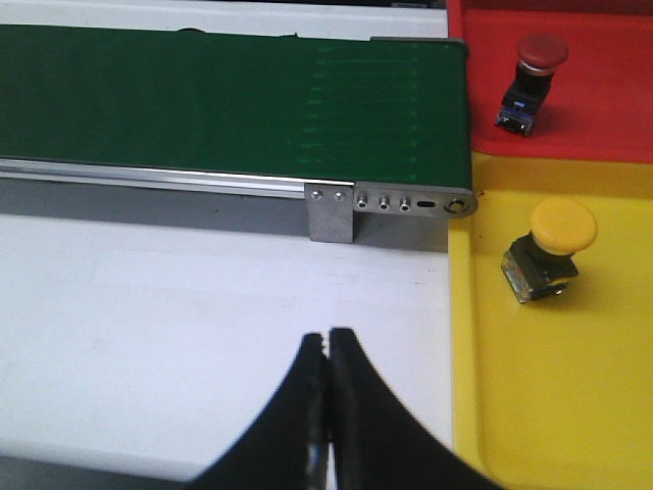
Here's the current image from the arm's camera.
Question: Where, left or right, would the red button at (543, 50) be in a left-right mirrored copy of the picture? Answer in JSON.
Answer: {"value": "left"}

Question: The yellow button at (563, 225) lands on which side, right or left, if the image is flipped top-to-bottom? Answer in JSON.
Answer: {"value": "right"}

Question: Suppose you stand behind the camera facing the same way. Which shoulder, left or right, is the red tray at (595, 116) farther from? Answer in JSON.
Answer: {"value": "left"}

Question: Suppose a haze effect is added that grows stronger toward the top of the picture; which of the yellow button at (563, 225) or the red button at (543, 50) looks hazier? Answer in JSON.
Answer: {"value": "the red button"}

